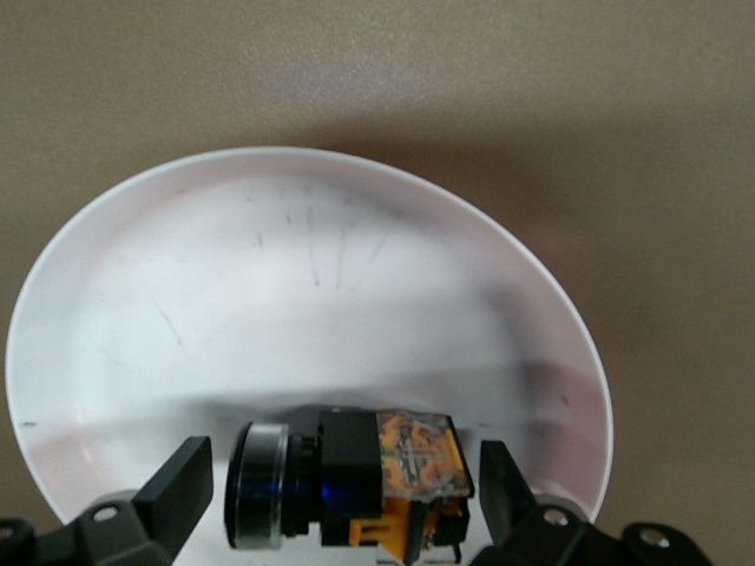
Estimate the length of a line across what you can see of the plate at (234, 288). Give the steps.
True size: about 17.0 cm
Edges: (7, 356), (597, 356)
Apparent size = 597 - 7 = 590 px
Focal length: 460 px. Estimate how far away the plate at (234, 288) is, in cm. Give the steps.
Depth = focal length * true size / apparent size = 460 * 17.0 / 590 = 13.3 cm
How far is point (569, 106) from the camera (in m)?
0.117
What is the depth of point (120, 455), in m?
0.166
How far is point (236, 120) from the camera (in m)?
0.127
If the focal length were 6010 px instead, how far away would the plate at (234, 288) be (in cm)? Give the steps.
Depth = focal length * true size / apparent size = 6010 * 17.0 / 590 = 173.2 cm
